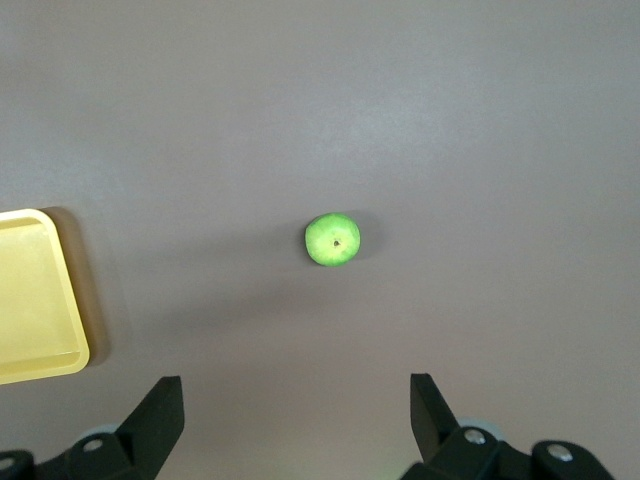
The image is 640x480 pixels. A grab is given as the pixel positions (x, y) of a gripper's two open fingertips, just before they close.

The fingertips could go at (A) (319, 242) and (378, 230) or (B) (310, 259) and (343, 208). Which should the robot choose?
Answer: B

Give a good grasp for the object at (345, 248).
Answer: [[301, 241], [363, 235]]

